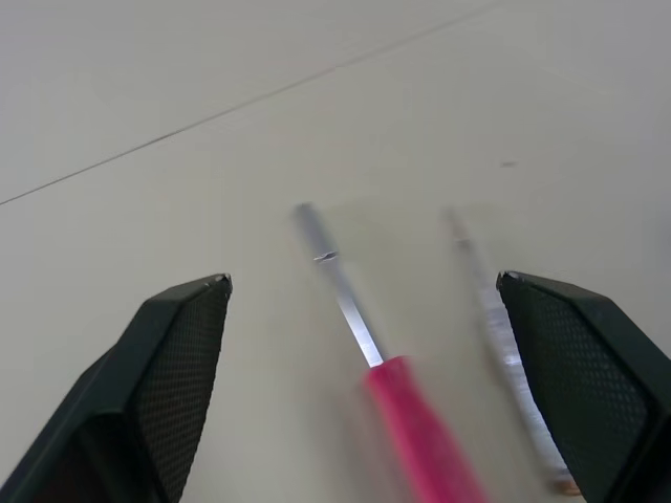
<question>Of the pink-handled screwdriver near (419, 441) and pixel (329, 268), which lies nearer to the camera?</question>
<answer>the pink-handled screwdriver near (419, 441)</answer>
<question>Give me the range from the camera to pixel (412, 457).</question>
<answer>about 14.5 centimeters</answer>
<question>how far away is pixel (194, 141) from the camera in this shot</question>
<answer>about 24.4 centimeters</answer>
